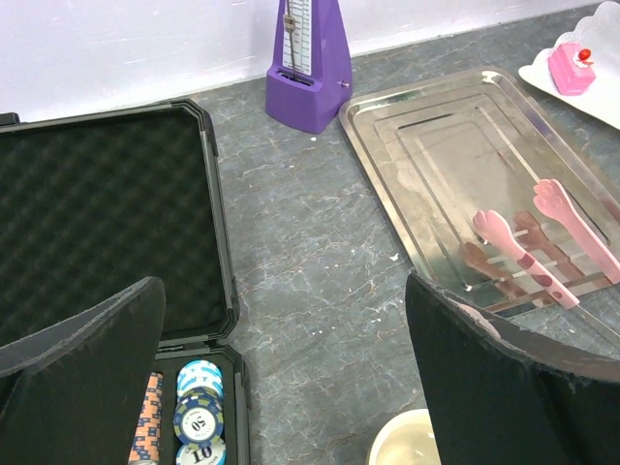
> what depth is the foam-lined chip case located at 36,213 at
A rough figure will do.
Maybe 36 cm.
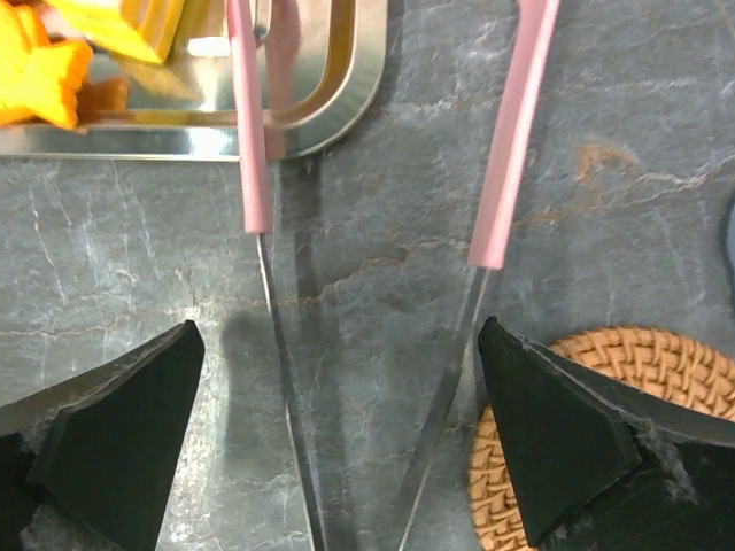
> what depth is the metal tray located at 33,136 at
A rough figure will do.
Maybe 16 cm.
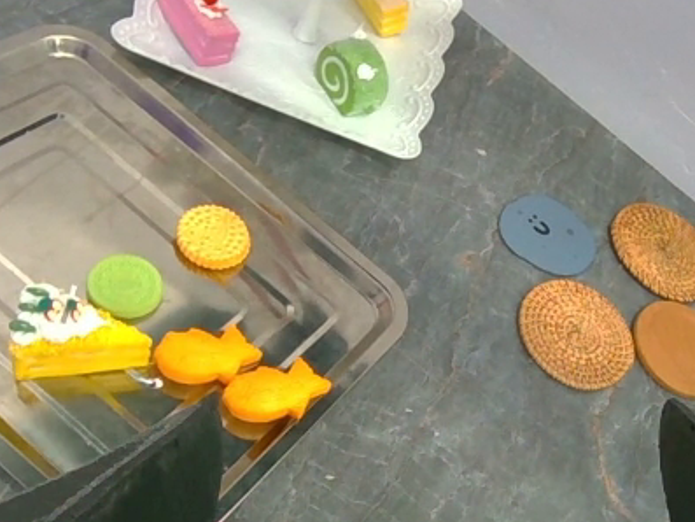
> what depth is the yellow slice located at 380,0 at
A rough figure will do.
Maybe 70 cm.
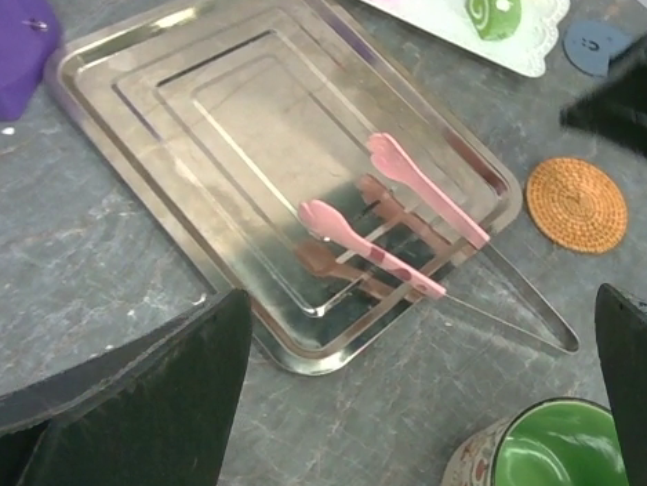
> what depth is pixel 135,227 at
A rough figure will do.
Maybe 47 cm.
